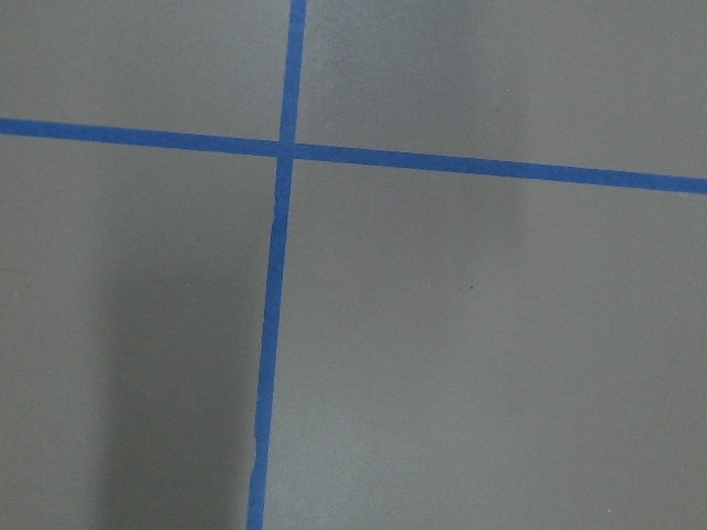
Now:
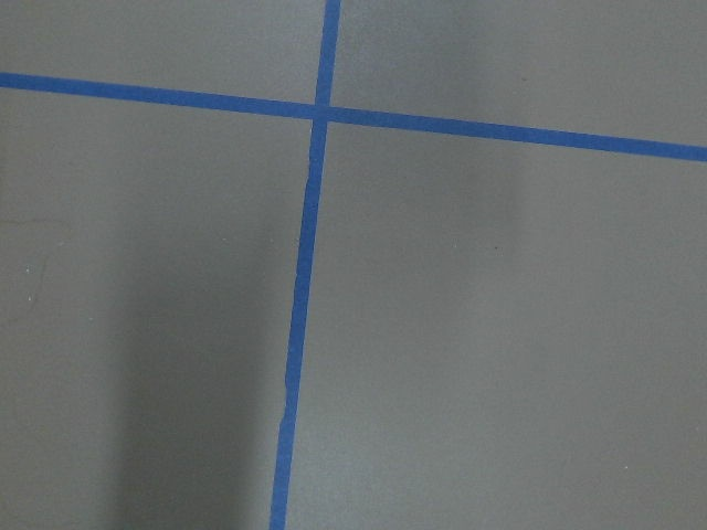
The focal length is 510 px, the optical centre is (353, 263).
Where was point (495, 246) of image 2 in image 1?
[470, 286]
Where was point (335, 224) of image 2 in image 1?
[303, 266]
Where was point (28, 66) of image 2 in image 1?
out of view
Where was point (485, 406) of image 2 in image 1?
[462, 452]
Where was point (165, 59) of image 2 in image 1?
[121, 96]
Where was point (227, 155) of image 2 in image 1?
[188, 196]
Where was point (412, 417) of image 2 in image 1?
[387, 465]
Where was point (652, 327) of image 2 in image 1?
[634, 365]
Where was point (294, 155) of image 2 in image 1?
[259, 194]
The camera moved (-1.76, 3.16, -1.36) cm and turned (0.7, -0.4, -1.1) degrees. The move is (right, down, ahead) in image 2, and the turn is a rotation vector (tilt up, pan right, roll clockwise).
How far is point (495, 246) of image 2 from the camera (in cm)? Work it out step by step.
Match in image 1: (470, 286)
Lens distortion: small
Corrected for the turn = (470, 286) rotated by (-0.7, 0.4, 1.1) degrees = (473, 295)
Shift in y = 295 - 246 = 49 px
Pixels from centre = 295 - 263 = 32 px
Depth = (focal length * move down - pixels from centre * move ahead) / shift = (510 * 3.16 - 32 * (-1.36)) / 49 = (1611.6 - (-43.52)) / 49 = 1655.12 / 49 = 33.8 cm
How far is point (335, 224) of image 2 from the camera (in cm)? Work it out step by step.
Match in image 1: (303, 266)
Lens distortion: small
Corrected for the turn = (303, 266) rotated by (-0.7, 0.4, 1.1) degrees = (306, 271)
Shift in y = 271 - 224 = 47 px
Pixels from centre = 271 - 263 = 8 px
Depth = (focal length * move down - pixels from centre * move ahead) / shift = (510 * 3.16 - 8 * (-1.36)) / 47 = (1611.6 - (-10.88)) / 47 = 1622.48 / 47 = 34.5 cm
